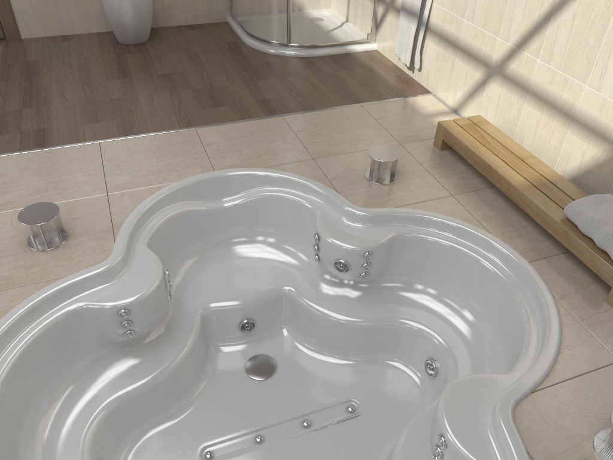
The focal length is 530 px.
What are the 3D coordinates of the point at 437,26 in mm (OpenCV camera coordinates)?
(784, -1212, 3166)

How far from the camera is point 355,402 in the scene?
2.34m

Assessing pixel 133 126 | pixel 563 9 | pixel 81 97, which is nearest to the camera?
pixel 563 9

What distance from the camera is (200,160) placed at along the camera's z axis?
2645 mm

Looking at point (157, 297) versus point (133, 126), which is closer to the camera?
point (157, 297)

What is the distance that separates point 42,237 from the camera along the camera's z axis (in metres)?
2.07

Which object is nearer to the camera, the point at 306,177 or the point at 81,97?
the point at 306,177

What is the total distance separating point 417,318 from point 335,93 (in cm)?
159

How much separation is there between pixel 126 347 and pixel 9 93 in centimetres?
193

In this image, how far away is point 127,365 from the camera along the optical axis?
214 centimetres

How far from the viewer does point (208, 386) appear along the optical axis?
2.37 metres

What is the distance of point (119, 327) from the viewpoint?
201 centimetres

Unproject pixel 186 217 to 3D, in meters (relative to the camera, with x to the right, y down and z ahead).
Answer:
(-0.56, -0.06, 2.47)

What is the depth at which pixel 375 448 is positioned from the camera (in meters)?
2.17

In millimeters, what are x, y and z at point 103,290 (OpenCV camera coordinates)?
(-763, 228, 1993)

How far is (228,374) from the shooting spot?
2424 mm

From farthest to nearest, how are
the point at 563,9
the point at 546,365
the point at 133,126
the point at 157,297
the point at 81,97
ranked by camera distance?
the point at 81,97
the point at 133,126
the point at 563,9
the point at 157,297
the point at 546,365

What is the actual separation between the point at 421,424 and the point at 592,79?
5.19 feet

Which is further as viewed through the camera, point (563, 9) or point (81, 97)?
point (81, 97)

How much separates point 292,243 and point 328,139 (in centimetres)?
62

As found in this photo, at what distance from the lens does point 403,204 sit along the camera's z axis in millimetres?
2409

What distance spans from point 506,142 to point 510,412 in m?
1.47

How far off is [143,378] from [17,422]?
0.46 m
